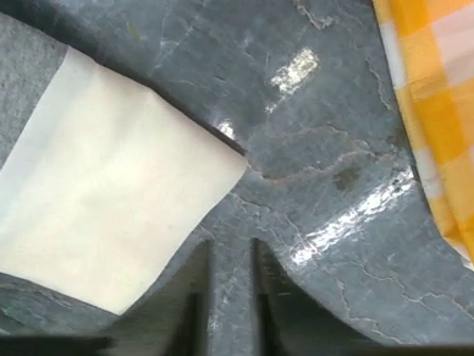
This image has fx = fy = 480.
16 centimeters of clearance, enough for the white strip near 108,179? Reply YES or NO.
YES.
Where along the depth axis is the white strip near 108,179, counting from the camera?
17.4 centimeters.
